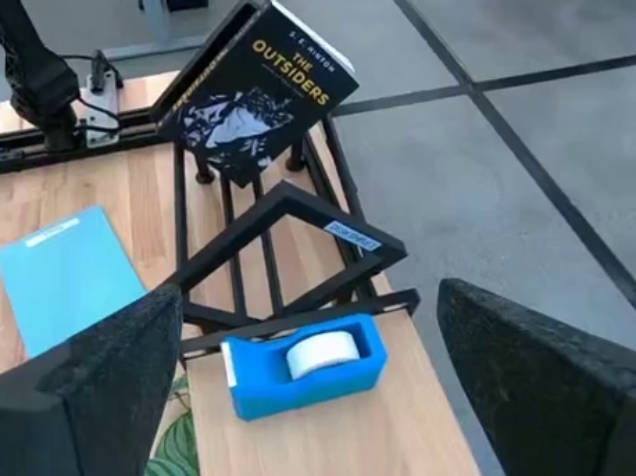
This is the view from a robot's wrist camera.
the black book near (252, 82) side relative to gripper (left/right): Left.
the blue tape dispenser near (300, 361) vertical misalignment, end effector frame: Down by 15.8 cm.
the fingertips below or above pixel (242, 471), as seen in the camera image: Above.
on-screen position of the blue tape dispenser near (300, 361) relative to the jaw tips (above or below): Below.
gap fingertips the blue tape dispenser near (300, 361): 24.3 cm.
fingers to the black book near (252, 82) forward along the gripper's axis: 44.4 cm.
